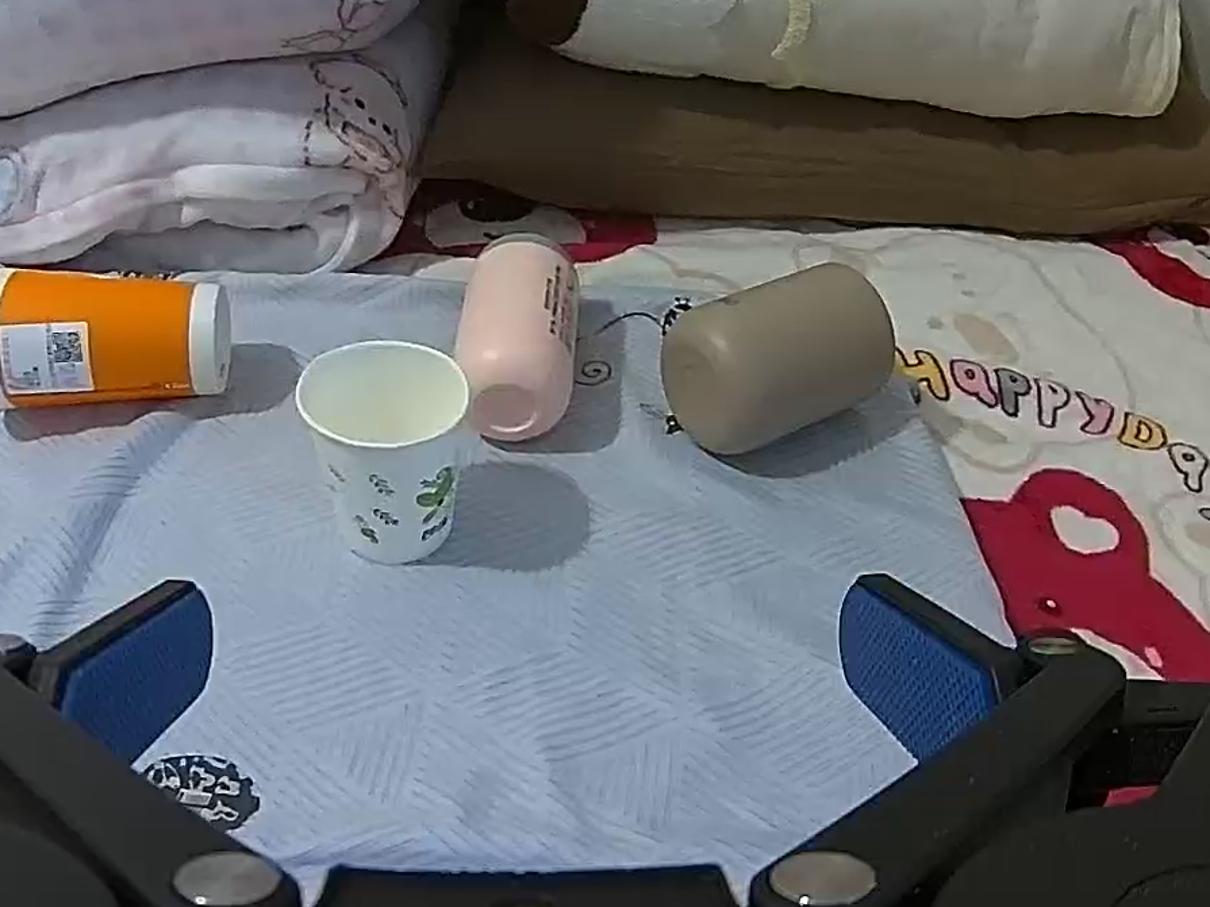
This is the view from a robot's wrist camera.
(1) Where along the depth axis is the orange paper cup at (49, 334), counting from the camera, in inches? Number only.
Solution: 19.0
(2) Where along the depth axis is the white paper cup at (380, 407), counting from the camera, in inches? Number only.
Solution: 17.3
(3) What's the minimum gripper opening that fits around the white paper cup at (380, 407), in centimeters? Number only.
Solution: 6.3
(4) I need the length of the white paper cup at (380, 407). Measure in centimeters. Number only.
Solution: 9.6
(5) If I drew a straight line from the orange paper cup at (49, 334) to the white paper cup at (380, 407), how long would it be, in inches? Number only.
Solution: 7.5
